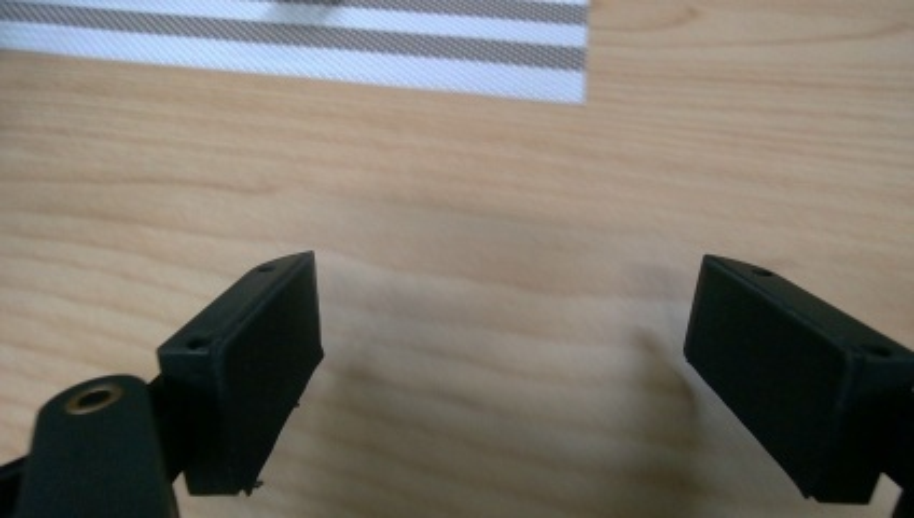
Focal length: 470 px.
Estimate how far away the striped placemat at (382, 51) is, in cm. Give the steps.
Real size ~ 18.8 cm
Endpoints: (50, 51), (585, 51)
Size in the image = 585 - 50 = 535 px
Depth = focal length * real size / size in the image = 470 * 18.8 / 535 = 16.5 cm
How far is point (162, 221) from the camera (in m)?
0.13
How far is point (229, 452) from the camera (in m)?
0.06
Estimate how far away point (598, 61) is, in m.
0.15
